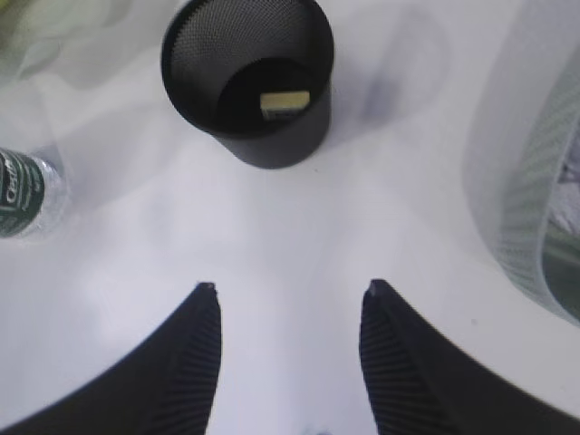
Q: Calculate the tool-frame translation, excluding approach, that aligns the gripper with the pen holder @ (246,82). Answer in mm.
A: Left by 24 mm, up by 21 mm
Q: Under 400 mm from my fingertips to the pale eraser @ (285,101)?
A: Yes
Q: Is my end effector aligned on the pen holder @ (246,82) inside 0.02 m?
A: No
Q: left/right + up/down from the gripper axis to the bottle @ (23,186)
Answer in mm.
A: Left by 157 mm, down by 31 mm
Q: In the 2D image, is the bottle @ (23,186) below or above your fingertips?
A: Above
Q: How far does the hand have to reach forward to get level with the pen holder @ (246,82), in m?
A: ~0.213 m
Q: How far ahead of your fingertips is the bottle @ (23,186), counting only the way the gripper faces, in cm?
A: ~15.5 cm
